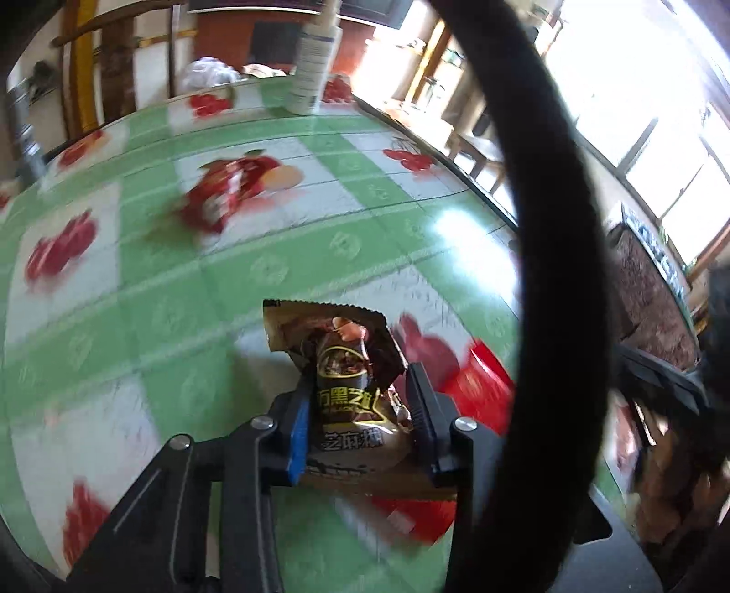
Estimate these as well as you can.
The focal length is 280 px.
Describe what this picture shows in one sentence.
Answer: A black two-fingered gripper has a brown packet between its fingers above a table with a fruit-print cloth, with red wrappers and a white bottle also on the table and bright windows to the right.
How far does the brown snack packet at x=347, y=365 lie from the point of view of this shot? A rough figure will do.
Answer: 106mm
How far from the camera would you say the spot at pixel x=356, y=361 is? A rough figure will do.
Answer: 108mm
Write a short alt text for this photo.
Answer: A black gripper at a brown snack packet over a table with a green and white tablecloth.
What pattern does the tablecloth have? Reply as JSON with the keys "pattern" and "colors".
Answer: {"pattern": "checked, with fruit pictures", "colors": ["green", "white", "red"]}
